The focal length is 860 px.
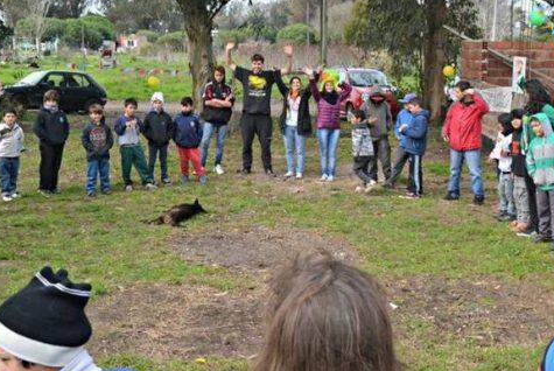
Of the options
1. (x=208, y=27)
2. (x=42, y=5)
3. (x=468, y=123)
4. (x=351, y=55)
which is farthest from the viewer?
(x=42, y=5)

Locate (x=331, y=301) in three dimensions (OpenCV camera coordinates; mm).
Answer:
(115, 243, 1806)

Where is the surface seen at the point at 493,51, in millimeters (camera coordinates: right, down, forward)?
(4577, -2818, 18030)

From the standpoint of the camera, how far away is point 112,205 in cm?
1224

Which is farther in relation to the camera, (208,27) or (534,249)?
(208,27)

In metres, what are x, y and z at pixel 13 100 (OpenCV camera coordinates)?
(-7.02, -2.26, 23.19)

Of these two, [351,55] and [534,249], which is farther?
[351,55]

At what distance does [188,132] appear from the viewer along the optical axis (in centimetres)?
1396

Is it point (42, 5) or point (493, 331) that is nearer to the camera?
point (493, 331)

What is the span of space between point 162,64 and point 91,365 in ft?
147

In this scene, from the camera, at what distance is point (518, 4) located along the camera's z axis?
23.0 m

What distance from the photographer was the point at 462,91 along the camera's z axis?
40.0 feet

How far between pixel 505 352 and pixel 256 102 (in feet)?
28.2

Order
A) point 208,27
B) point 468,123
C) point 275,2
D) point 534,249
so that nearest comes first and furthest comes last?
point 534,249 → point 468,123 → point 208,27 → point 275,2

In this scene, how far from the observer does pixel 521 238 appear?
32.8 feet

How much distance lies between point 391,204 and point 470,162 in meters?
1.37

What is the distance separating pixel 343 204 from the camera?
479 inches

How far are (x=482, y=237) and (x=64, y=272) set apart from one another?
797cm

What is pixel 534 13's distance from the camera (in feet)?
48.7

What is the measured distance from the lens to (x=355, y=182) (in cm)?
1390

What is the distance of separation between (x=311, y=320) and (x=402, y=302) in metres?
5.95

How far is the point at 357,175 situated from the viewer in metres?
13.3

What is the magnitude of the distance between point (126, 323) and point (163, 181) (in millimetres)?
7176
